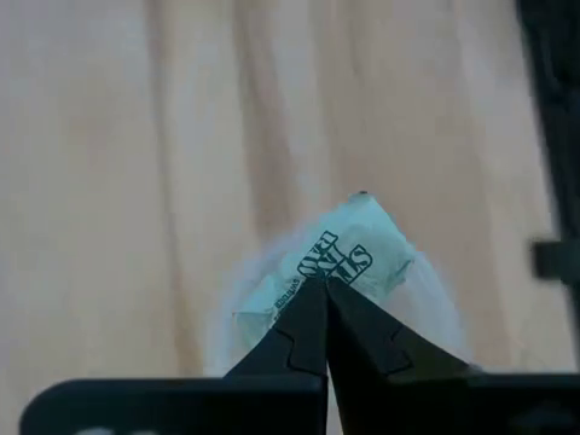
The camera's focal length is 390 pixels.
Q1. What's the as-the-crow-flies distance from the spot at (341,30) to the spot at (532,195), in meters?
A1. Somewhere around 0.153m.

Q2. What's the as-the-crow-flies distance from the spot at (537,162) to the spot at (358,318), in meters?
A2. Somewhere around 0.223m.

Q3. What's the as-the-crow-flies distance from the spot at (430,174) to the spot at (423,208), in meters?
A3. Somewhere around 0.021m.

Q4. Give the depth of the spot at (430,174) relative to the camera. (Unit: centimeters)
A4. Somewhere near 23.2cm.

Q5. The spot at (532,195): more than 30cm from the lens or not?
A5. No.

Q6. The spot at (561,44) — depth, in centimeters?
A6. The camera is 24.7cm from the spot at (561,44).

